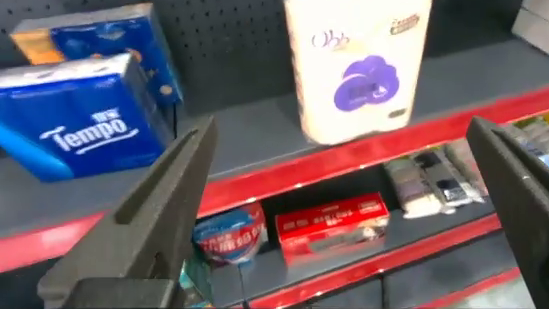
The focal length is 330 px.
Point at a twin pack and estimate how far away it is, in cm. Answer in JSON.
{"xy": [356, 55], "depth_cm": 36.1}
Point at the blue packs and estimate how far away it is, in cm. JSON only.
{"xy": [74, 135], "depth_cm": 37.3}
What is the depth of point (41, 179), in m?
0.41
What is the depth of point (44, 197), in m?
0.40
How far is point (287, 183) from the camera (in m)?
0.44
